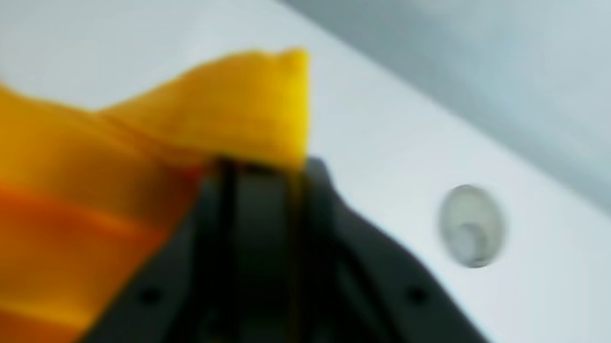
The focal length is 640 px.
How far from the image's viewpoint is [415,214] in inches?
20.80

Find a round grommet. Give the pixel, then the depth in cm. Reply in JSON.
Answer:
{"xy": [472, 226], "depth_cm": 54.8}

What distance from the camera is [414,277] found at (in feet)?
0.282

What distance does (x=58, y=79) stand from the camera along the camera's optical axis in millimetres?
438

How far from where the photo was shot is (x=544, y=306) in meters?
0.556

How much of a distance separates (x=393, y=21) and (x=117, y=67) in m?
0.234

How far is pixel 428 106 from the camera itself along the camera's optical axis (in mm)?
568

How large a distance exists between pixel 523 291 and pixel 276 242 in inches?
19.94

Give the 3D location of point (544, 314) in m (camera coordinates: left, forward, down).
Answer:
(-0.209, 0.554, 0.126)

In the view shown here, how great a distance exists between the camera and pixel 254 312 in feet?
0.300

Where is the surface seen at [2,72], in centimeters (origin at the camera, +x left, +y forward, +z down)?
(20.1, 42.3, -6.5)

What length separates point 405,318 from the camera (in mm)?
77

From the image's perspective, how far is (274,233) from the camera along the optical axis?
0.095m
